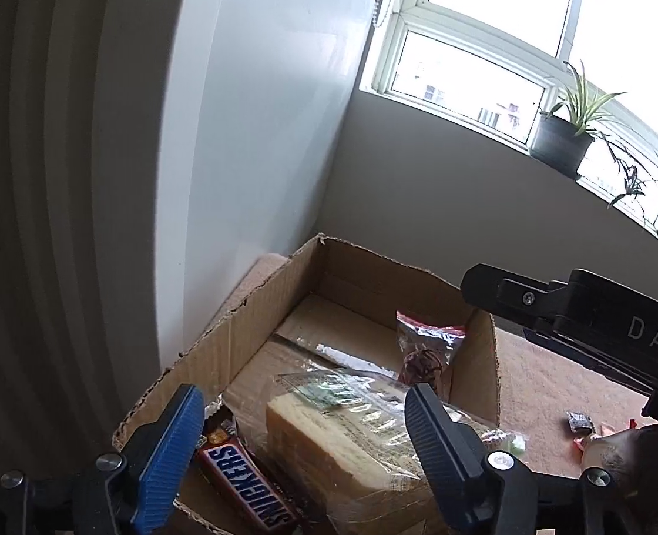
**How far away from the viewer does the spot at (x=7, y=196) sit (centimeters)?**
15.7

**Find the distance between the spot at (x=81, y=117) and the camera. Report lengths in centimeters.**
12.8

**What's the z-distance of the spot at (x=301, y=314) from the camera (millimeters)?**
309

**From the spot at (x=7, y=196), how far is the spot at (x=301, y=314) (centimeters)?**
25.0

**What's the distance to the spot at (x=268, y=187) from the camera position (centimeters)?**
35.5

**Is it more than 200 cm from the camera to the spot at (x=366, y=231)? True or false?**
false

